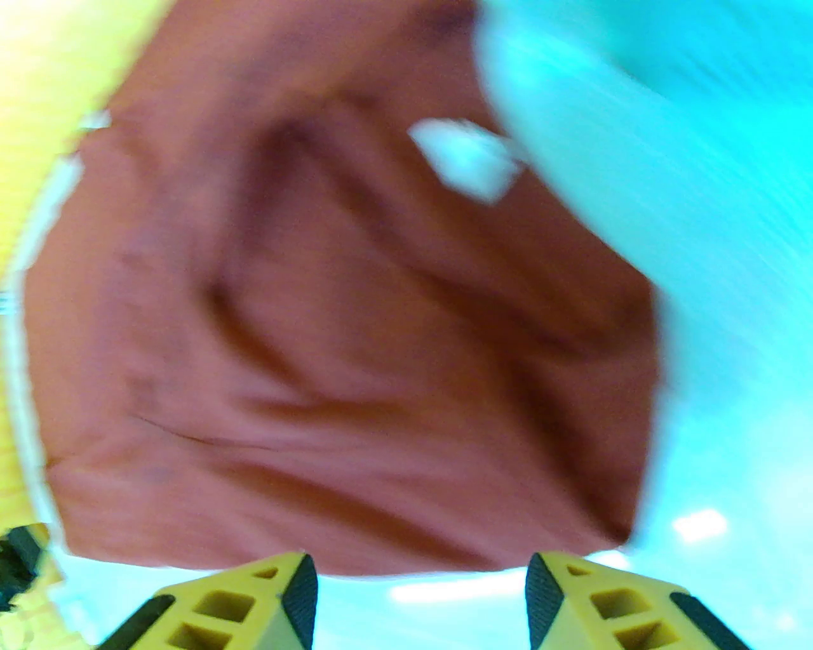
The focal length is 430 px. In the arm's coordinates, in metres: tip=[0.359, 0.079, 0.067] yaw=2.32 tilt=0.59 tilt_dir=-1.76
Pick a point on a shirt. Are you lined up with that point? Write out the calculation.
Shirt: pixel (342, 356)
Where the gripper would land: (478, 479)
Error right in the picture: about -0.055 m
Error up in the picture: about 0.044 m
Picture right, in the arm's axes = (cos(yaw), sin(yaw)) = (cos(2.32), sin(2.32)) = (-0.681, 0.732)
Picture up, in the arm's axes = (-sin(yaw), cos(yaw)) = (-0.732, -0.681)
Move = error right * picture right + error up * picture up = -0.055 * (-0.681, 0.732) + 0.044 * (-0.732, -0.681) = (0.005, -0.070) m
Target = tip + move = (0.359, 0.079) + (0.005, -0.070) = (0.364, 0.009) m
Length of the move = sqrt(0.005^2 + (-0.070)^2) = 0.070 m
Lined up (within 0.02 m)? 0.070 >= 0.02, so no
